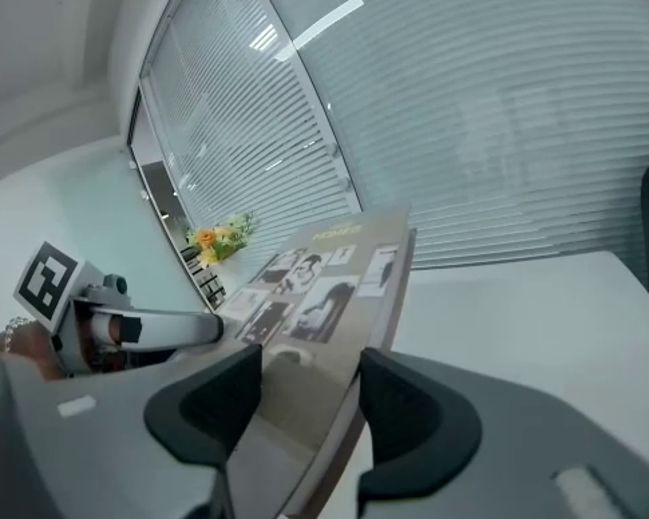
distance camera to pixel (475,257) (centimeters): 45
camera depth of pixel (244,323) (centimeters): 13
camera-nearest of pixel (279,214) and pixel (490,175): pixel (490,175)
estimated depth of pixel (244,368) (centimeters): 8
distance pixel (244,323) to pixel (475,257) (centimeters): 54
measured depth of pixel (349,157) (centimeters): 49
